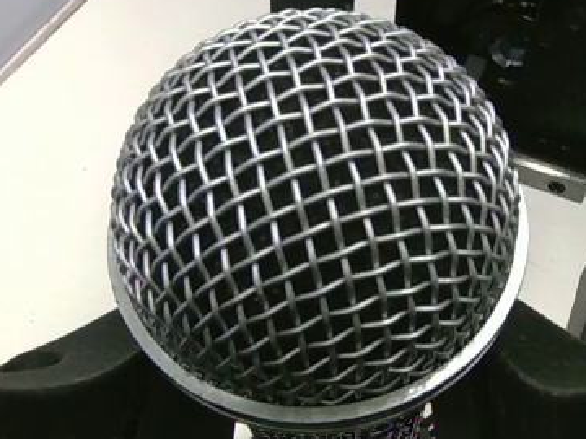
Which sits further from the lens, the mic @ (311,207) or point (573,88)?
Point (573,88) is deeper.
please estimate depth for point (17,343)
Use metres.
Its depth is about 0.540 metres.
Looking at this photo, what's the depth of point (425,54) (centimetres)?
Approximately 7.7 centimetres.
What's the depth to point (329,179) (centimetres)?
About 6.6 centimetres.
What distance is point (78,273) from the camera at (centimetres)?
Around 57.3 centimetres.
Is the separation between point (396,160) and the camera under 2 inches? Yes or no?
no
